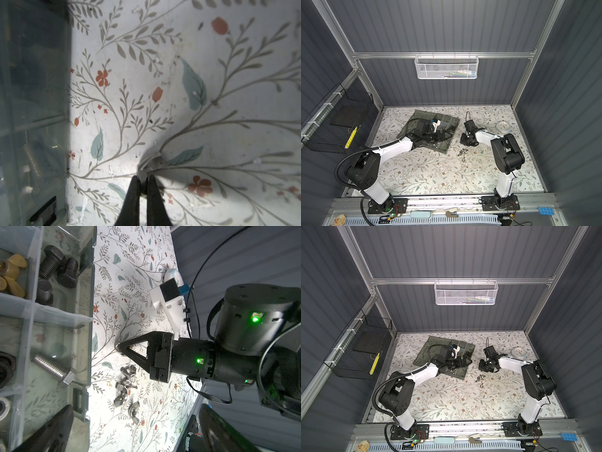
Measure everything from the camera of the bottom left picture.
Measured against the claw, the small silver glint @ (117, 346) lies left.
The gap between the jaw tips and the silver screw @ (53, 367) is about 12 centimetres.
Projected onto the approach axis, the distance from the fingertips to the small silver glint @ (117, 346) comes to 16 centimetres.
